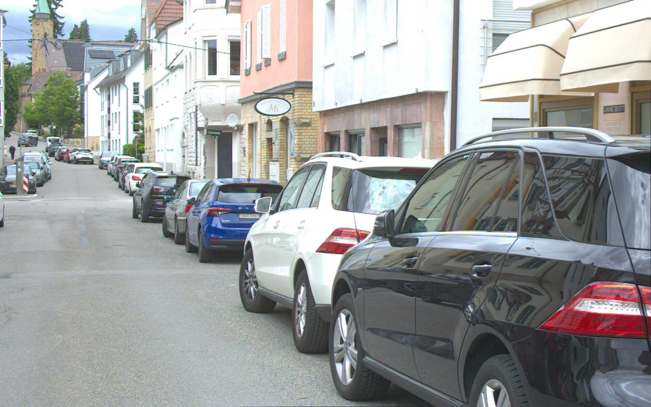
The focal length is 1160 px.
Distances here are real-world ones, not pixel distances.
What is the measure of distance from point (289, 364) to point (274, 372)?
381mm

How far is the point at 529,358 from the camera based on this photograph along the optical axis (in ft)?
15.6

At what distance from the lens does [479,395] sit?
5369 mm

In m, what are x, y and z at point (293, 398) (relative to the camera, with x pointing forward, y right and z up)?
(8.14, -0.21, -1.38)

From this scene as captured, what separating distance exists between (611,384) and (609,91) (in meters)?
8.27

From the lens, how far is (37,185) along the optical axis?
5224 cm

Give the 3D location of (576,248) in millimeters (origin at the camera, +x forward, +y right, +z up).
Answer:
(4659, 1017, -197)

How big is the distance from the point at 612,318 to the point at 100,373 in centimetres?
553

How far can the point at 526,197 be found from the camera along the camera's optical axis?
5415mm

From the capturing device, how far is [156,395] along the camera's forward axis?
8279mm

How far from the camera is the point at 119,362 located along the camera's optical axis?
9598mm

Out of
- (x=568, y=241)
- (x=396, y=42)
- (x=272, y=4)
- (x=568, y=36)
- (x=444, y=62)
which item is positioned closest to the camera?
(x=568, y=241)

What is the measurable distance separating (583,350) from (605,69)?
725cm

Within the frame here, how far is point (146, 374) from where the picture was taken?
9025 mm

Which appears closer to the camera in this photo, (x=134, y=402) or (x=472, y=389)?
(x=472, y=389)

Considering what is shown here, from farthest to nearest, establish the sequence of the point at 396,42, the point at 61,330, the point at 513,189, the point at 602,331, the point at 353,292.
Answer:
the point at 396,42 → the point at 61,330 → the point at 353,292 → the point at 513,189 → the point at 602,331

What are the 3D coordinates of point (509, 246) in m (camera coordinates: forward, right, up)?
(5.37, 0.86, -0.22)

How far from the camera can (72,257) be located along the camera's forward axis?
68.7 feet

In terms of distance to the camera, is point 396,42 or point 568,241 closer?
point 568,241

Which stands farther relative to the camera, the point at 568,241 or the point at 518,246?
the point at 518,246

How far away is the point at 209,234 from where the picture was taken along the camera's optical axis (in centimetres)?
2007

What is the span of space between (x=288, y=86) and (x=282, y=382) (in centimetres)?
2510

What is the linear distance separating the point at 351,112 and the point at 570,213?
68.6ft
